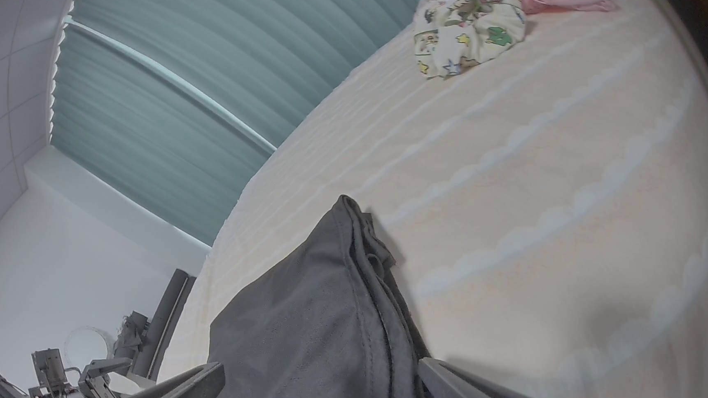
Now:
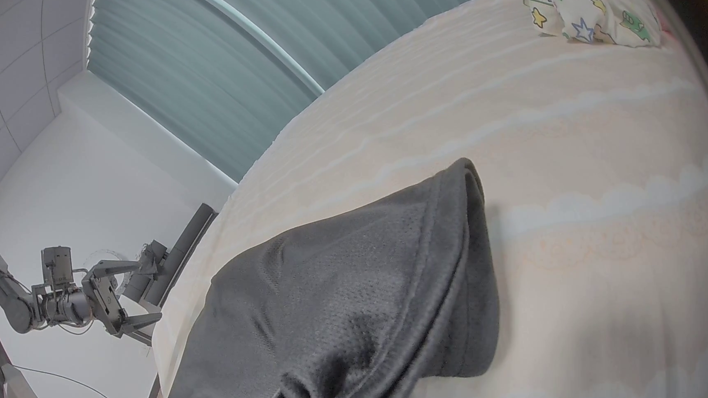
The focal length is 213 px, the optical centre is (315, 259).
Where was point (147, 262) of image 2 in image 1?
[130, 334]
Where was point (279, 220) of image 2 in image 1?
[268, 256]
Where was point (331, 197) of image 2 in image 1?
[305, 229]
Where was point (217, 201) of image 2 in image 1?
[190, 265]
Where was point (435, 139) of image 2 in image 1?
[362, 178]
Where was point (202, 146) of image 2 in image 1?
[168, 213]
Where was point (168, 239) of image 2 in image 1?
[147, 309]
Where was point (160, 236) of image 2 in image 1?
[139, 308]
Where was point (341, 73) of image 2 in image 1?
[289, 131]
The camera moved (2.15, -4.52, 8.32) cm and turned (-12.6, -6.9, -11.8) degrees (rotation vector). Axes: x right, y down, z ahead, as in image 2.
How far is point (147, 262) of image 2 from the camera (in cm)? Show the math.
In image 1: (130, 334)
Lens distortion: too large to triangulate
Estimated depth ≈ 167.8 cm
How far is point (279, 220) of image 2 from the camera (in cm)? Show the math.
In image 1: (268, 256)
Lens distortion: small
Without the rotation = (268, 256) rotated by (12.6, 6.9, 11.8) degrees = (300, 202)
Parallax in x = 300 - 279 = 21 px
Pixels from centre = 300 - 315 = -15 px
Depth = (focal length · move right - pixels from centre · move ahead) / parallax = (213 · 2.15 - (-15) · 8.32) / 21 = (457.95 - (-124.8)) / 21 = 582.75 / 21 = 27.8 cm
